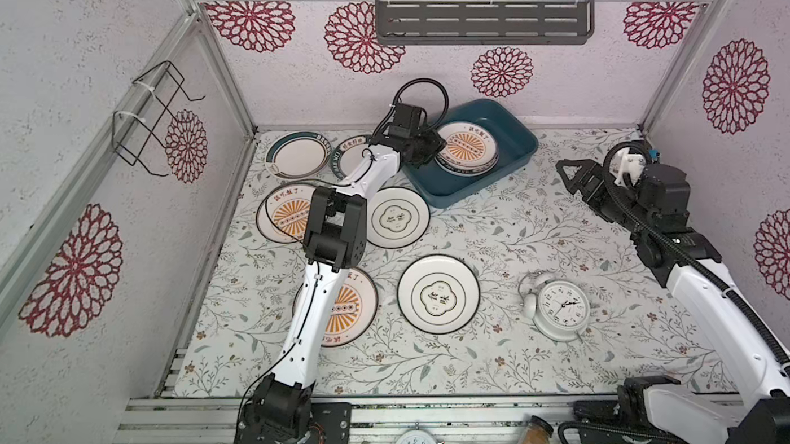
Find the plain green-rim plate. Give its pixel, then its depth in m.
(294, 153), 1.178 m
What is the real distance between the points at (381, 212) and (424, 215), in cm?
10.7
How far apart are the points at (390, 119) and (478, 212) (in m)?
0.33
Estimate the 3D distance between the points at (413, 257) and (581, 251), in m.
0.40
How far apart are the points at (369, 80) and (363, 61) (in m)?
0.06
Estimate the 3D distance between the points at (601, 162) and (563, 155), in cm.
10.3
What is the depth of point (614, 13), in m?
1.02
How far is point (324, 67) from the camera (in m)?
1.13
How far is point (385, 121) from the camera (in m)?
0.93
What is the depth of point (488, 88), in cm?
120.5
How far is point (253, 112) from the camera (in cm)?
124.4
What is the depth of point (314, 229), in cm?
70.6
